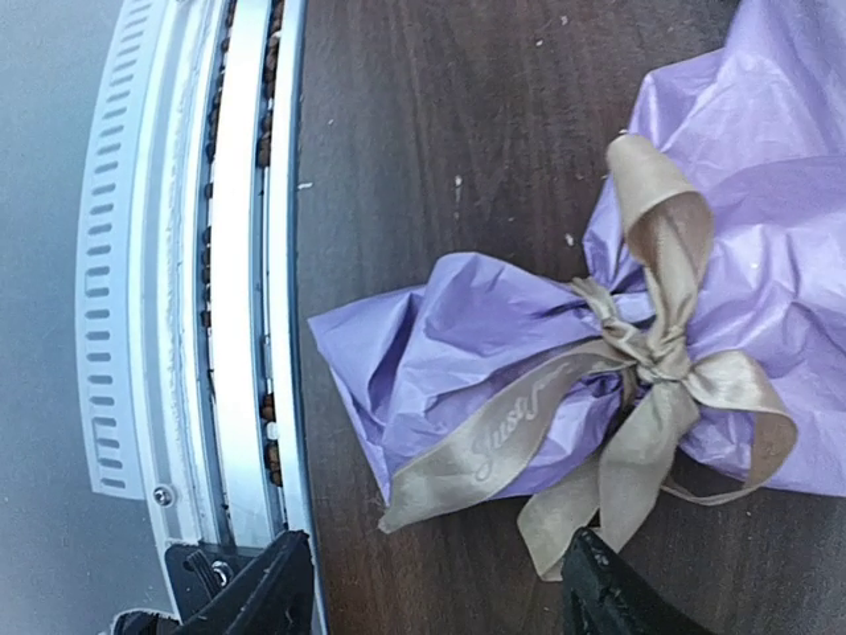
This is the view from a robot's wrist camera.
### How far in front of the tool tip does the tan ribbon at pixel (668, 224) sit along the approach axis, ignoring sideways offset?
5.6 centimeters

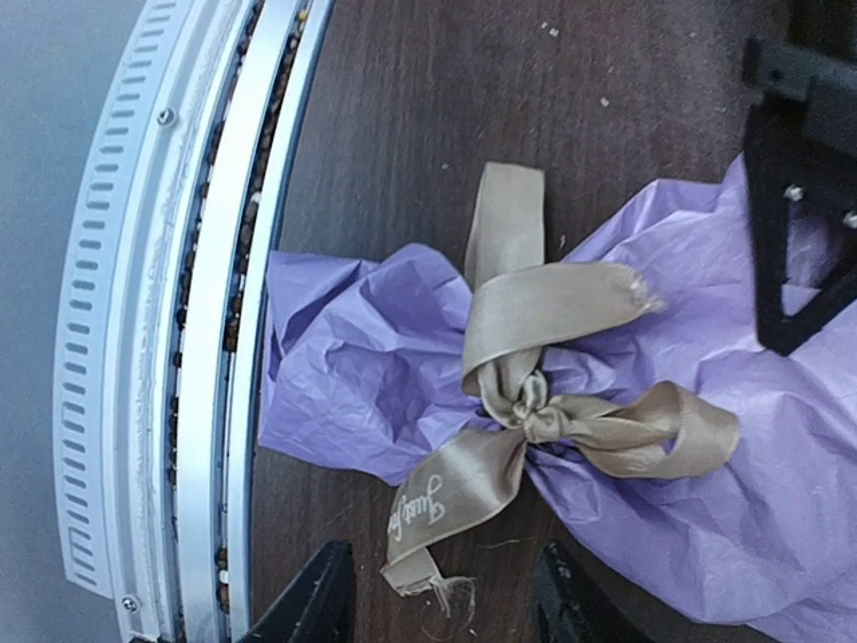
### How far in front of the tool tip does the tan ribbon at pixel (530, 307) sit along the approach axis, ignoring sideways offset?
6.7 centimeters

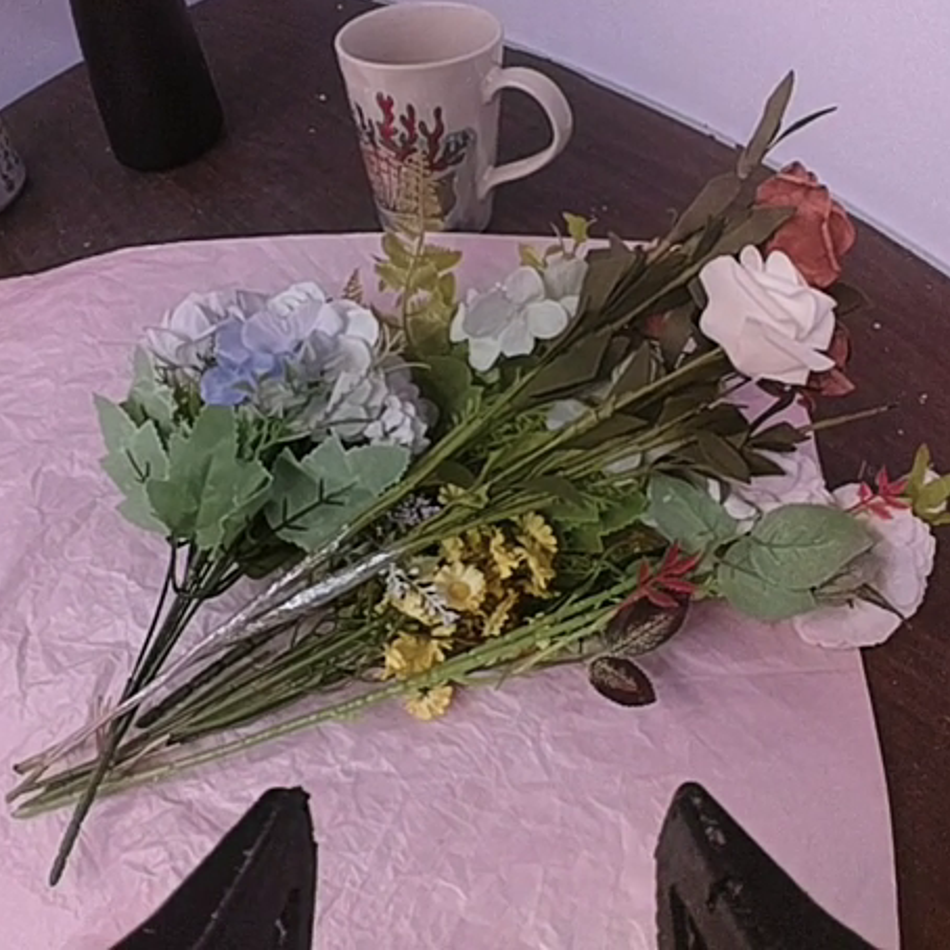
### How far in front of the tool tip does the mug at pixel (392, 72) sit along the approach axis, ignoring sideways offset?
31.3 centimeters

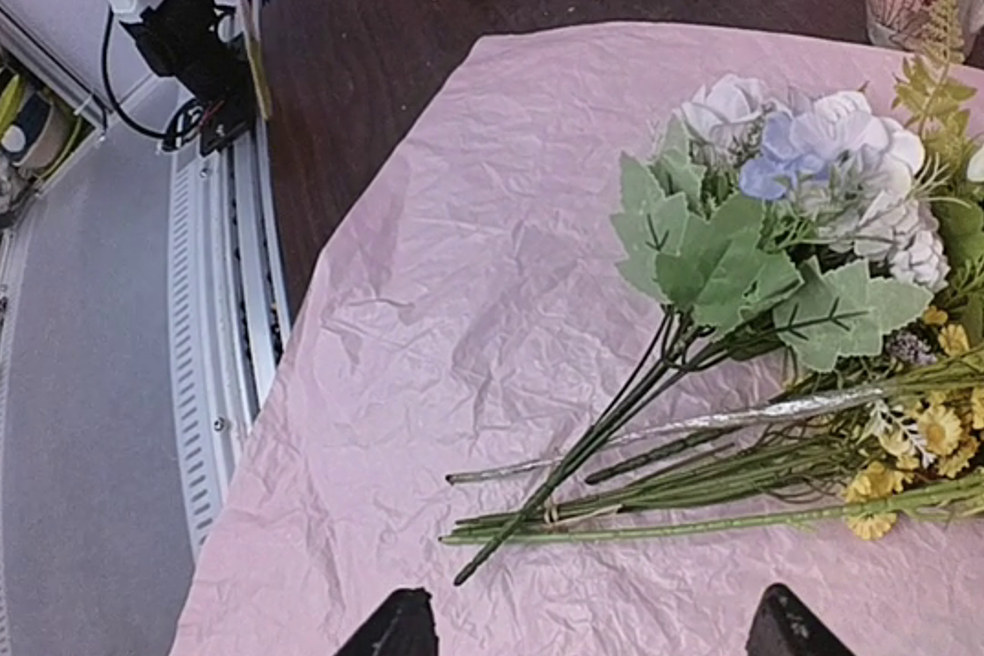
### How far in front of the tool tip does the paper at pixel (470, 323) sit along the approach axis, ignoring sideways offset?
24.8 centimeters

